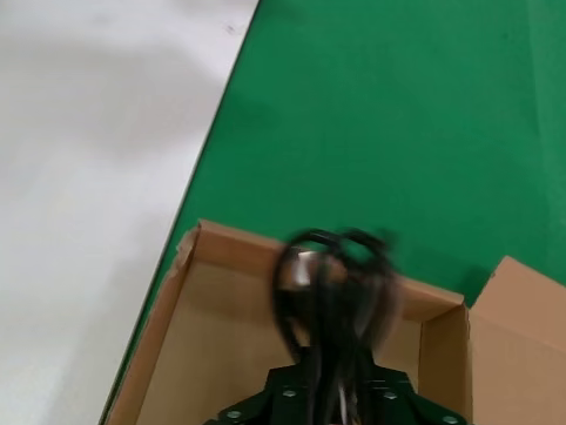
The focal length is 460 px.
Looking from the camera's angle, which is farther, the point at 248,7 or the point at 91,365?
the point at 248,7

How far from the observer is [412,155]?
1.282 feet

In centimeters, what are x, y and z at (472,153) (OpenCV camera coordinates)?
(17.4, -5.4, 40.9)

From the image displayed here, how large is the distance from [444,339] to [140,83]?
11.23 inches

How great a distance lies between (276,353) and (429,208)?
0.17 m

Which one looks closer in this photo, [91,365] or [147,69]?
[91,365]

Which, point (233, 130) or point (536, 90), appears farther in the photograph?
point (536, 90)

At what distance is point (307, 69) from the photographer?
398 mm

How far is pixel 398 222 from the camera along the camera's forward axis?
361 mm

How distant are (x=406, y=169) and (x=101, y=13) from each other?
278 millimetres

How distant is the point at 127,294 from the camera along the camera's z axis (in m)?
0.29

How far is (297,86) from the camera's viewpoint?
388mm

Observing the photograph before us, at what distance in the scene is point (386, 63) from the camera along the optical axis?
1.393 ft

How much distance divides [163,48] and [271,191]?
0.483 ft

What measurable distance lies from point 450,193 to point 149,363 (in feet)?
0.88

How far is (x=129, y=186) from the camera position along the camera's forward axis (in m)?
0.32

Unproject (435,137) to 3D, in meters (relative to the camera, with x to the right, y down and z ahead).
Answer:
(0.137, -0.067, 0.405)

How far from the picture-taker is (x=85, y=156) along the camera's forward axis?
1.037 feet

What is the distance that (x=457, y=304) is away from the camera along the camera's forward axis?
29.0cm

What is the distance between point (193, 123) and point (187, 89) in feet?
0.10

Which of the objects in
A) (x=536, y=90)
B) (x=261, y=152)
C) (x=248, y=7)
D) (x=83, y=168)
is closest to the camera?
(x=83, y=168)

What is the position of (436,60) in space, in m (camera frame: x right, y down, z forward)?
(0.153, -0.152, 0.444)

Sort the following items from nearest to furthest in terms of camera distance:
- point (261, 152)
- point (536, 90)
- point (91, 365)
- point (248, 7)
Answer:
1. point (91, 365)
2. point (261, 152)
3. point (248, 7)
4. point (536, 90)
